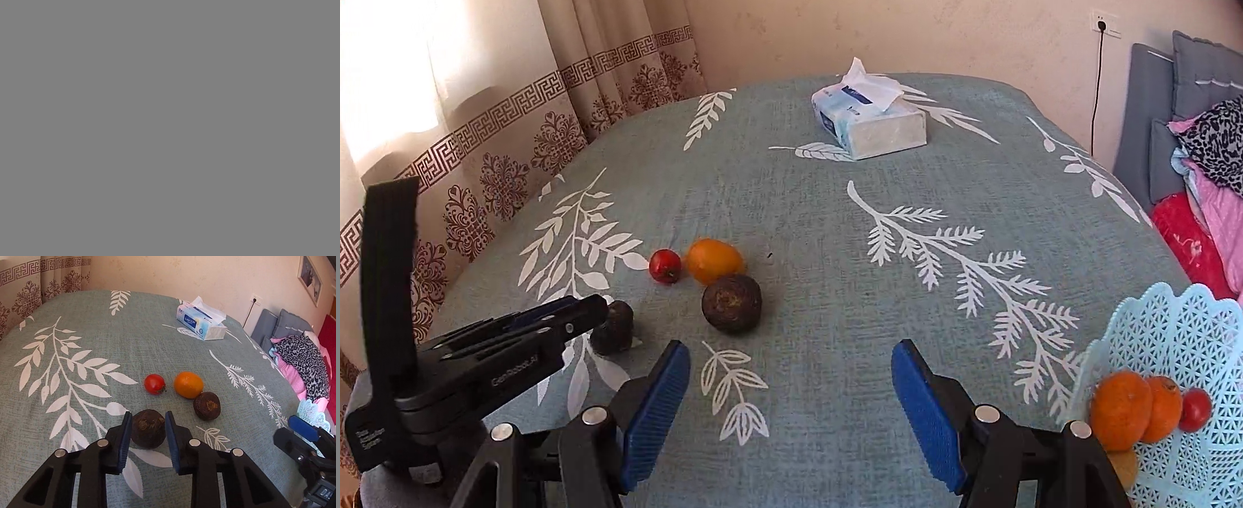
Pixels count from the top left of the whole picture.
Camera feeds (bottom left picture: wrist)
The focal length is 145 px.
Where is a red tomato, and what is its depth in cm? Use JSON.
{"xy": [154, 384], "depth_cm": 18.6}
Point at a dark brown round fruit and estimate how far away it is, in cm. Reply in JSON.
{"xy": [148, 428], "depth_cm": 13.3}
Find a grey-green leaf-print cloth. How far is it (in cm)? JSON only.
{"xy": [80, 388], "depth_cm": 18.0}
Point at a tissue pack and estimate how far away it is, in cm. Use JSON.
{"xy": [200, 321], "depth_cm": 32.2}
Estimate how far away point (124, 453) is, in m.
0.080
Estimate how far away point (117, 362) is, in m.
0.226
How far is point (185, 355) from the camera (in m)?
0.272
